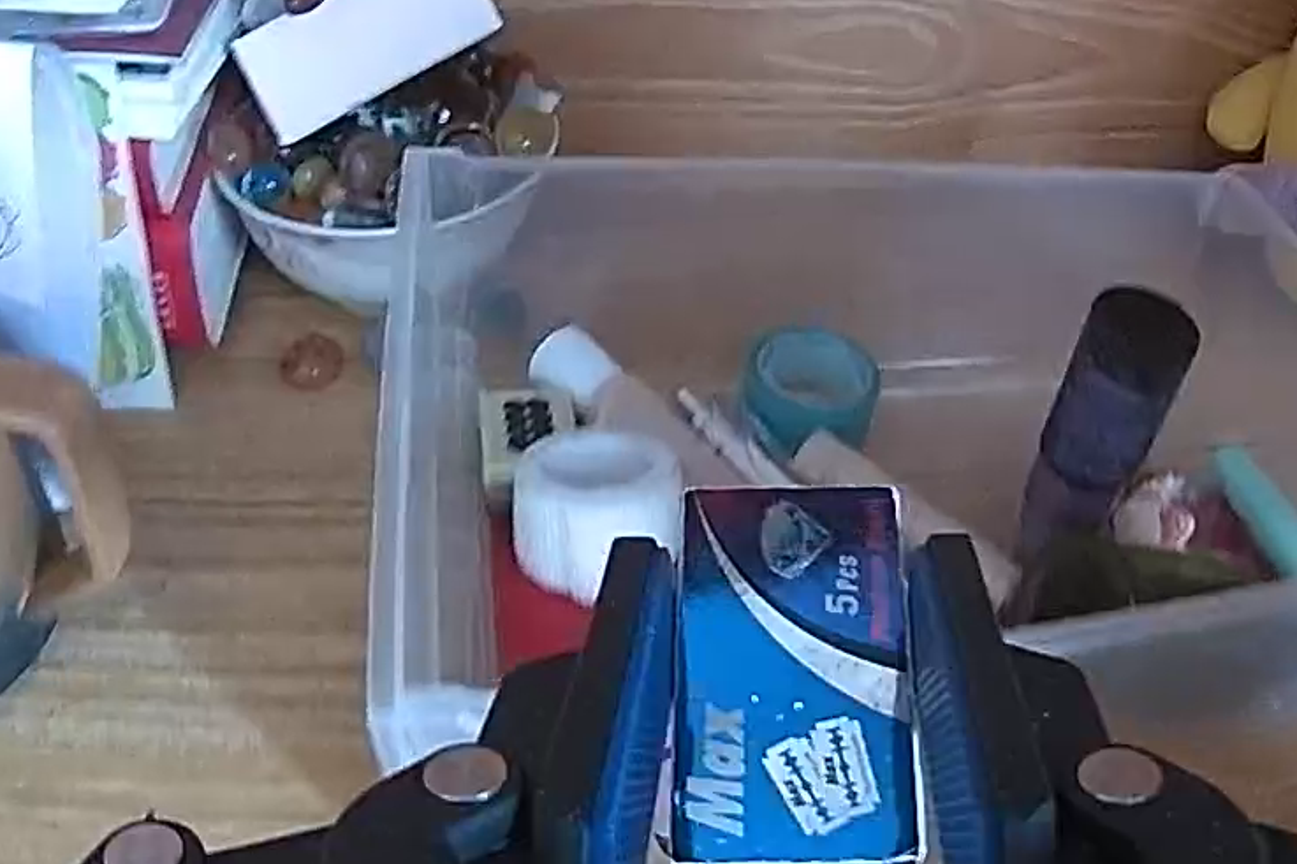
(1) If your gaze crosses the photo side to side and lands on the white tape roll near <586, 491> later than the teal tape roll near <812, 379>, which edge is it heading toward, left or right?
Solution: left
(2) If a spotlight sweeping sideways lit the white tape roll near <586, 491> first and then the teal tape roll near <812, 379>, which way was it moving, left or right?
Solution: right
